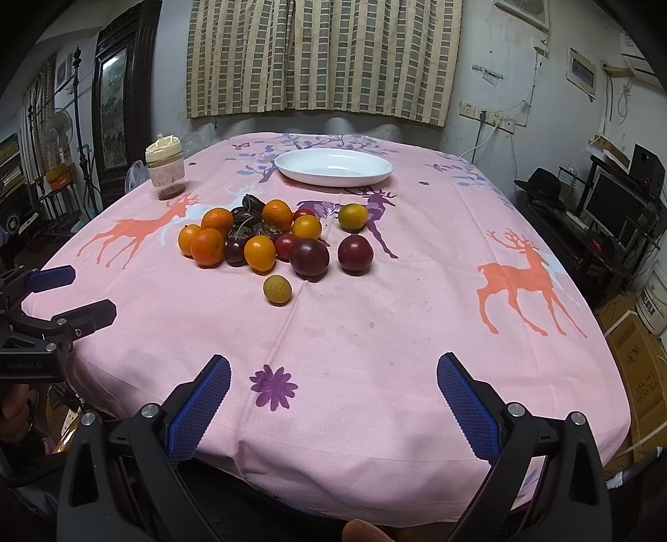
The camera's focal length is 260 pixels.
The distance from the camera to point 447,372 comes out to 100mm.
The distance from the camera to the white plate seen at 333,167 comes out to 560mm.
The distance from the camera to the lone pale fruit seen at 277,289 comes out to 231mm.
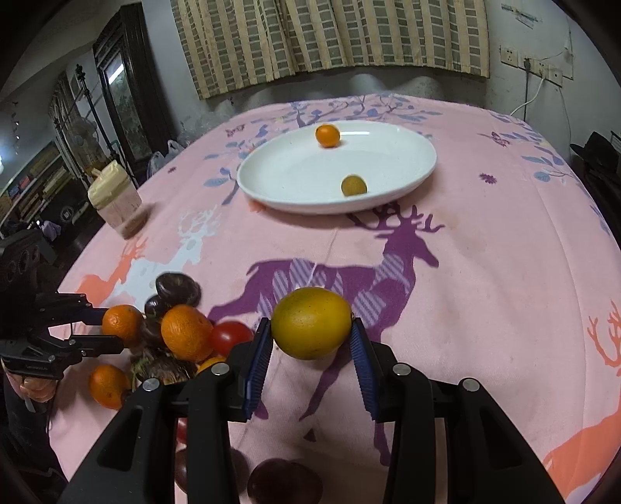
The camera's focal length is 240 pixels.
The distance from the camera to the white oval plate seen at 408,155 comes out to 279mm.
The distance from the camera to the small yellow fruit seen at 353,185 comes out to 225mm.
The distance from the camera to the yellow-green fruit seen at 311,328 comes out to 105mm.
